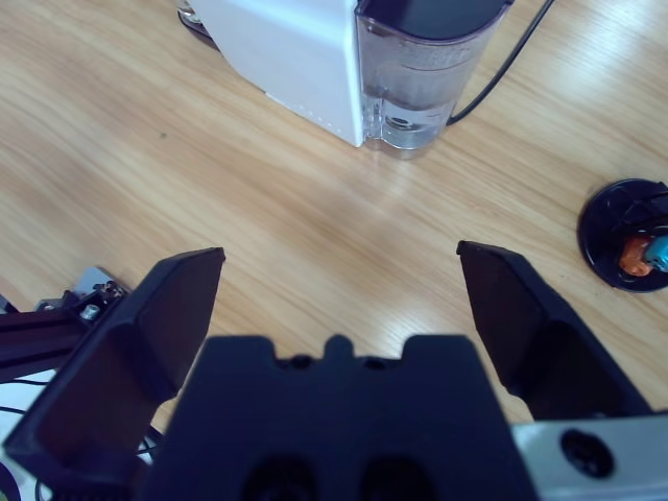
I'm wondering how far the point at (x=573, y=58) is from the point at (x=299, y=169). (Unit: m)
Answer:
Roughly 0.311 m in a straight line.
Find the depth of the point at (x=474, y=119). (Unit: m)
Answer:
Roughly 0.324 m from the viewpoint.
Along the viewing direction, how far away is the point at (x=573, y=58)? (Unit: m)
Answer:
That's 0.316 m.
What is the range offset of the point at (x=166, y=224) behind the point at (x=624, y=196)? (Unit: m)
Answer:
The point at (x=166, y=224) sits 0.059 m further back.
